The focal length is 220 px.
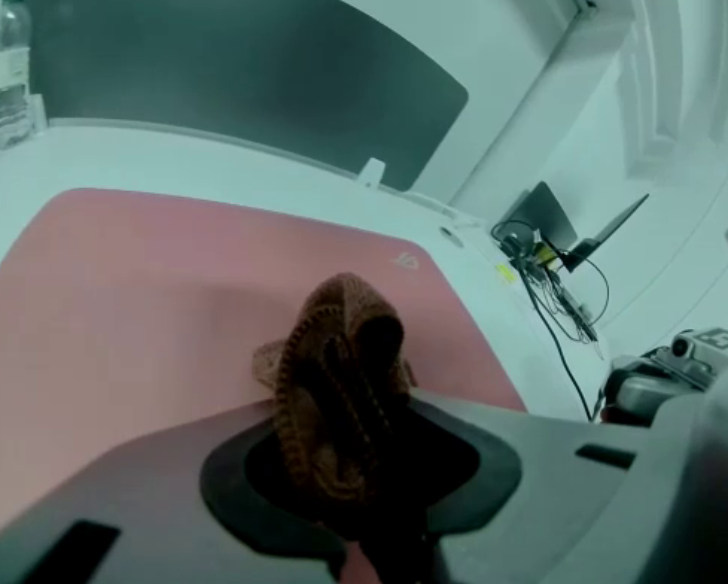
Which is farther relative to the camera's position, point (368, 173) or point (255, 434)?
point (368, 173)

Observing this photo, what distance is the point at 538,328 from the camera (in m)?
0.390

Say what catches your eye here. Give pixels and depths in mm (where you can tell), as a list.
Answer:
- bunched brown knitted cloth (335, 382): 80 mm
- clear bottle (12, 67)

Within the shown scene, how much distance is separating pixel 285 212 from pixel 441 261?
9.57 inches

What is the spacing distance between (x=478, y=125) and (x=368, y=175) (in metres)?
0.579

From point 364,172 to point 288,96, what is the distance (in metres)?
0.182

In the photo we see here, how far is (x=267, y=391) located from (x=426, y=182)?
2.749 feet

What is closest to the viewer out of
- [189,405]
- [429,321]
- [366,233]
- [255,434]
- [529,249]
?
[255,434]

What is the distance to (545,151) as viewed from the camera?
549 mm

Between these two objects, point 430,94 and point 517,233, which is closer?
point 430,94

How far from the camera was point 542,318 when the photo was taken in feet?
1.174

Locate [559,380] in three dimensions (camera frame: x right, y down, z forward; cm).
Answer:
(32.6, 15.0, 29.6)

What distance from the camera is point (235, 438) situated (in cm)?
6.1

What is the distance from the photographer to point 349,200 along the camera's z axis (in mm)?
326

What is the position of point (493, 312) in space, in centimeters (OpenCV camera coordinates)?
(20.1, 3.2, 32.2)

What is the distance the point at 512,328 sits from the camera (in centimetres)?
32.2

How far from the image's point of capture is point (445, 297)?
270mm

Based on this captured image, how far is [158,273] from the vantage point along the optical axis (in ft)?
0.382
